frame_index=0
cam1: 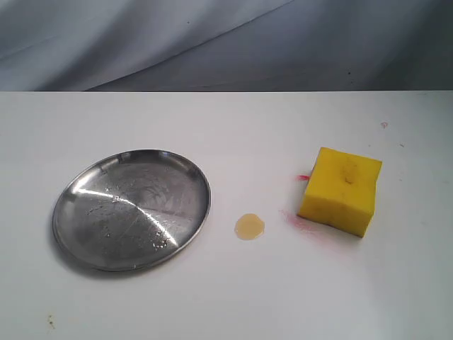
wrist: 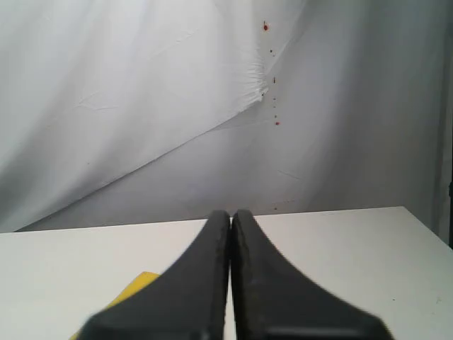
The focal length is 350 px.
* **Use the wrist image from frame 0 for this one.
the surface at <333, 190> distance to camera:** 34.0 inches
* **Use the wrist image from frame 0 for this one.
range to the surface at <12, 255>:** 24.4 inches
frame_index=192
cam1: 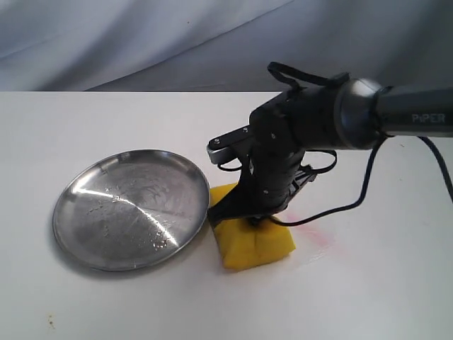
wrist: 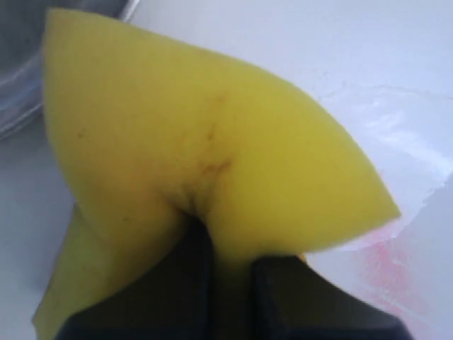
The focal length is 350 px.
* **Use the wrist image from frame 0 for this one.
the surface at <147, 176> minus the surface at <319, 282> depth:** 14.9 inches
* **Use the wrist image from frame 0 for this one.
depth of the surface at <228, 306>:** 17.8 inches
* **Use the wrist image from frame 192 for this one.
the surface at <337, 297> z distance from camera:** 2.6 inches
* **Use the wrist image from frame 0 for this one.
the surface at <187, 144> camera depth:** 32.7 inches
